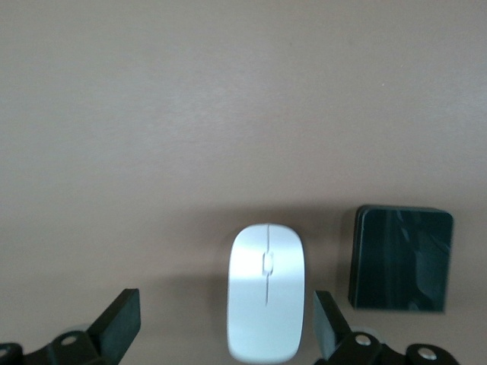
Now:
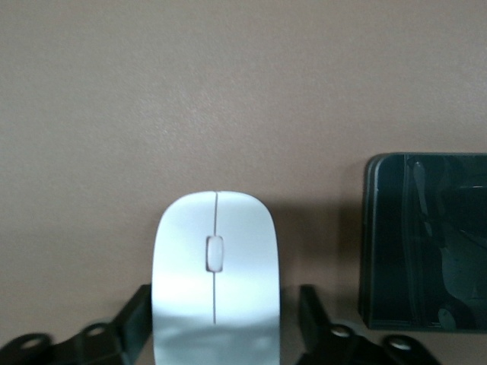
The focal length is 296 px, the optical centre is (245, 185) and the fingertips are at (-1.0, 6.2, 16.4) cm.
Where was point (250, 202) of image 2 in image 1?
[289, 232]
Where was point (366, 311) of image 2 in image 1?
[353, 297]
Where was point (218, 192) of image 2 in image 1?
[268, 225]
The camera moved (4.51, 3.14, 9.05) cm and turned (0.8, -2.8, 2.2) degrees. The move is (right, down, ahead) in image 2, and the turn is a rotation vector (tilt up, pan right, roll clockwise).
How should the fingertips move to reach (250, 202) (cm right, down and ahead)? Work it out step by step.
In image 1: (289, 232)
Lens distortion: small
Without the rotation = (289, 232) rotated by (-0.8, 2.8, -2.2) degrees = (306, 235)
Shift in x = 306 - 250 = 56 px
Pixels from centre = 306 - 245 = 61 px
Depth = (focal length * move right - pixels from centre * move ahead) / shift = (296 * 4.51 - 61 * 9.05) / 56 = (1334.96 - 552.05) / 56 = 782.91 / 56 = 14.0 cm
Right of the camera = (x - centre x) * depth / focal length = (250 - 245) * 14.0 / 296 = 0.2 cm
Down from the camera = (y - centre y) * depth / focal length = (202 - 185) * 14.0 / 296 = 0.8 cm
From the fingertips = (right, down, depth) - fingertips = (0.2, 0.8, 14.0) - (-1.0, 6.2, 16.4) = (1.2, -5.4, -2.4) cm
Is that point where the fingertips would close? no
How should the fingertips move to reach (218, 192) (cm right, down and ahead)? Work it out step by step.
In image 1: (268, 225)
Lens distortion: small
Without the rotation = (268, 225) rotated by (-0.8, 2.8, -2.2) degrees = (284, 228)
Shift in x = 284 - 218 = 66 px
Pixels from centre = 284 - 245 = 39 px
Depth = (focal length * move right - pixels from centre * move ahead) / shift = (296 * 4.51 - 39 * 9.05) / 66 = (1334.96 - 352.95) / 66 = 982.01 / 66 = 14.9 cm
Right of the camera = (x - centre x) * depth / focal length = (218 - 245) * 14.9 / 296 = -1.4 cm
Down from the camera = (y - centre y) * depth / focal length = (192 - 185) * 14.9 / 296 = 0.4 cm
From the fingertips = (right, down, depth) - fingertips = (-1.4, 0.4, 14.9) - (-1.0, 6.2, 16.4) = (-0.4, -5.8, -1.5) cm
Is that point where the fingertips would close? no
